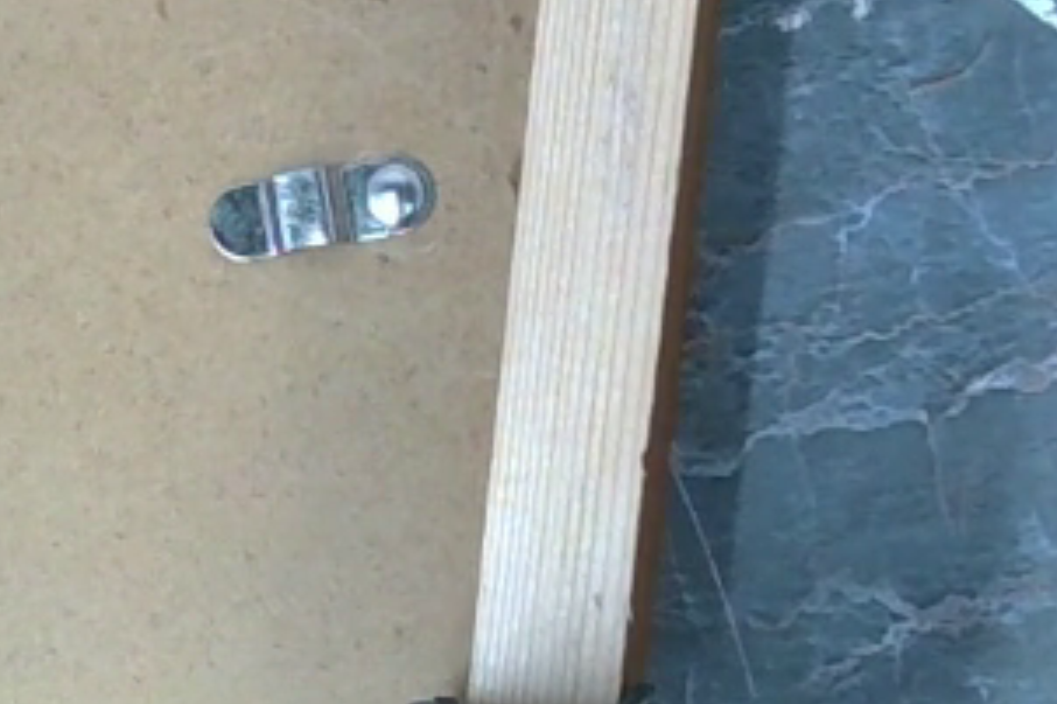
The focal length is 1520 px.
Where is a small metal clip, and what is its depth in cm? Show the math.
Position in the image: (316, 204)
Endpoints: (213, 223), (431, 189)
Apparent size = √((431 − 213)² + (223 − 189)²) = 221 px
Physical size ≈ 2.3 cm
Depth = focal length × physical size ÷ apparent size = 1520 × 2.3 ÷ 221 = 15.8 cm
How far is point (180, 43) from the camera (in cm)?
15.6
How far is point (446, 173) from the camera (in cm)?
15.3
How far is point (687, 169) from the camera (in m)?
0.145
